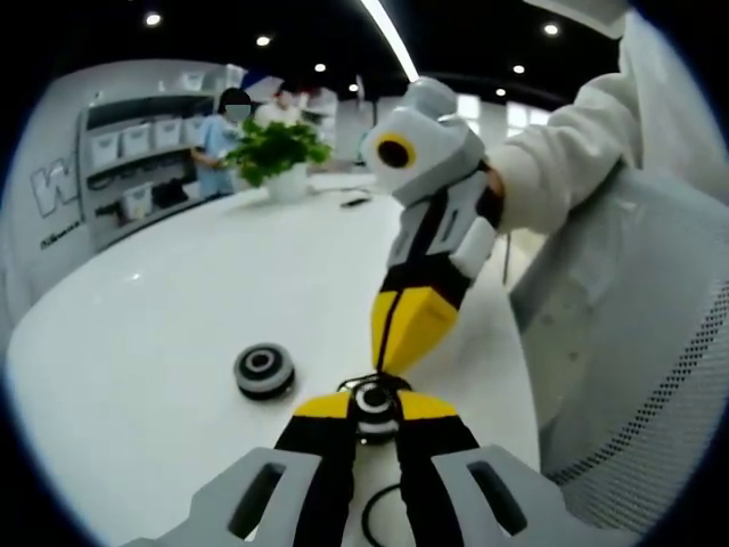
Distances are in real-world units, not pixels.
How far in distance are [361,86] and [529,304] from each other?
216.3 cm

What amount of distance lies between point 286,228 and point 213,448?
1.422 feet

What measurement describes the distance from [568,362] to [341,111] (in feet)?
18.17

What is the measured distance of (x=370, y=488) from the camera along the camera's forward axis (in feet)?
0.29

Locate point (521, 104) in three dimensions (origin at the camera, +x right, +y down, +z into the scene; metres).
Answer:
(3.124, -3.644, 3.282)

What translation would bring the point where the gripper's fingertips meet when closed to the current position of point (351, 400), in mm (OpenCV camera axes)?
(-12, -2, -11)

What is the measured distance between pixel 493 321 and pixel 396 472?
162 mm

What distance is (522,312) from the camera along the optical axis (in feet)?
0.76

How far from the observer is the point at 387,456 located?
106 mm

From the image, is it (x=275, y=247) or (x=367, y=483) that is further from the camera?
(x=275, y=247)

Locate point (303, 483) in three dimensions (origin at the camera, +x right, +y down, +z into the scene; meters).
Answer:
(-0.017, 0.052, 0.044)

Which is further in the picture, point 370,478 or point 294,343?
point 294,343

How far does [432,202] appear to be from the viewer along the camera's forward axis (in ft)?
0.54

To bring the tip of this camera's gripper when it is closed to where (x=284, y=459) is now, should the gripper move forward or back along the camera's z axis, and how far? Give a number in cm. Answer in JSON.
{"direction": "back", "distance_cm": 6.4}

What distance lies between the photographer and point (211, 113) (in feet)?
5.65

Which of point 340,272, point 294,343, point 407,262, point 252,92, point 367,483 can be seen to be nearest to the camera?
point 367,483

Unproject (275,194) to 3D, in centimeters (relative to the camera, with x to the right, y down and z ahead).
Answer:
(-31.7, -28.8, 73.3)

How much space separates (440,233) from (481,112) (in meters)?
5.40

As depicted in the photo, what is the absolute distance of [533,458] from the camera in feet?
0.29

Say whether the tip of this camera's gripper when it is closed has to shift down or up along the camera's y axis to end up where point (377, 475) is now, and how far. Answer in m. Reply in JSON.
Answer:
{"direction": "down", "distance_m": 0.042}

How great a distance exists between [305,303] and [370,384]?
0.13 metres

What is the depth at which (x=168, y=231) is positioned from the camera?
0.56 metres

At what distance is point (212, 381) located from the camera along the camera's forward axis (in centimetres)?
14.1

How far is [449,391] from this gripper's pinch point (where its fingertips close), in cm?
5.9

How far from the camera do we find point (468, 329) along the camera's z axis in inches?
7.80

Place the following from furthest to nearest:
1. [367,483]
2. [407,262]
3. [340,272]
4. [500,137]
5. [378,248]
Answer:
[500,137] → [378,248] → [340,272] → [407,262] → [367,483]

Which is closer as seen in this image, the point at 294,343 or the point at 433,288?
the point at 433,288
